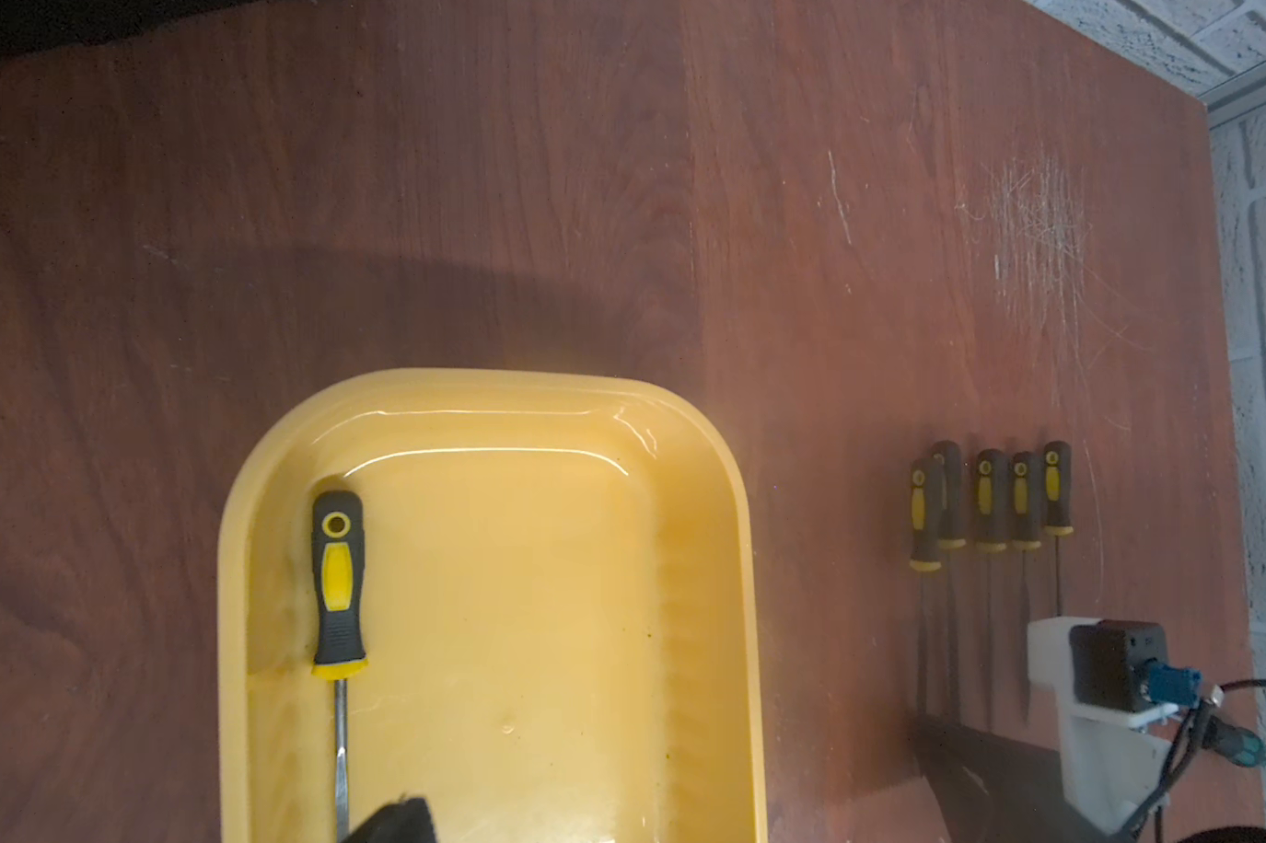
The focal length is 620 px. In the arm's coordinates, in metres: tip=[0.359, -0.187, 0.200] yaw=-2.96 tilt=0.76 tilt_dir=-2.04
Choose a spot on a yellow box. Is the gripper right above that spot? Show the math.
Yellow box: at (557, 687)
Going straight down, the gripper lands at: (497, 647)
Error right in the image: about 0.025 m
Error up in the image: about -0.018 m
Image right, in the arm's axes = (cos(yaw), sin(yaw)) = (cos(-2.96), sin(-2.96)) = (-0.984, -0.181)
Image up, in the arm's axes = (-sin(yaw), cos(yaw)) = (0.181, -0.984)
Move = error right * image right + error up * image up = 0.025 * (-0.984, -0.181) + (-0.018) * (0.181, -0.984) = (-0.028, 0.013) m
Goal = tip + move = (0.359, -0.187) + (-0.028, 0.013) = (0.331, -0.174) m
Distance to move = sqrt((-0.028)^2 + 0.013^2) = 0.031 m
Lined up (within 0.02 m)? 0.031 >= 0.02, so no
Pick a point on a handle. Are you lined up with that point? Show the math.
Handle: at (336, 525)
Going straight down, the gripper lands at: (497, 647)
Error right in the image: about -0.059 m
Error up in the image: about 0.046 m
Image right, in the arm's axes = (cos(yaw), sin(yaw)) = (cos(-2.96), sin(-2.96)) = (-0.984, -0.181)
Image up, in the arm's axes = (-sin(yaw), cos(yaw)) = (0.181, -0.984)
Move = error right * image right + error up * image up = -0.059 * (-0.984, -0.181) + 0.046 * (0.181, -0.984) = (0.066, -0.035) m
Goal = tip + move = (0.359, -0.187) + (0.066, -0.035) = (0.425, -0.222) m
Distance to move = sqrt(0.066^2 + (-0.035)^2) = 0.075 m
Lined up (within 0.02 m)? 0.075 >= 0.02, so no
